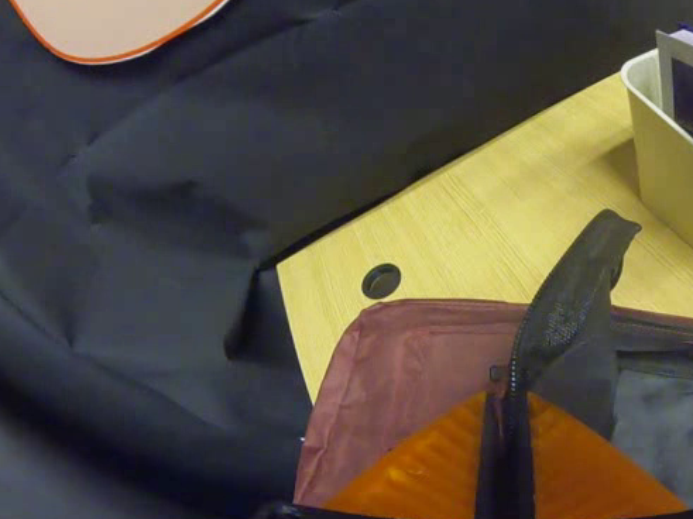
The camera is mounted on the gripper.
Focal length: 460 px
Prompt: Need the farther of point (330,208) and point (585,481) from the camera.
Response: Point (330,208)

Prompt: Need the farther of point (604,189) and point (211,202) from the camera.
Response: Point (211,202)

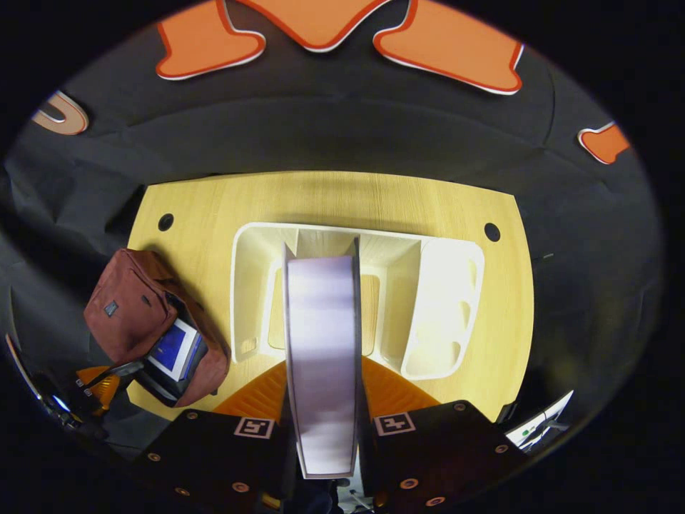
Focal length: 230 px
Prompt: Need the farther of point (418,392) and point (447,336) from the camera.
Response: Point (447,336)

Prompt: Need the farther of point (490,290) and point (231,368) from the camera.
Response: Point (490,290)

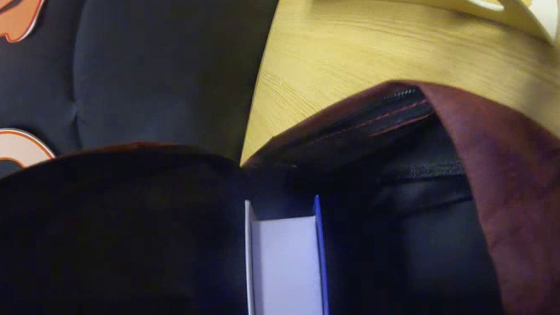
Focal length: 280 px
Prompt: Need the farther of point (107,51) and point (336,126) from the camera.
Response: Point (107,51)

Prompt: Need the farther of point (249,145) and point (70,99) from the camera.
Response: Point (249,145)

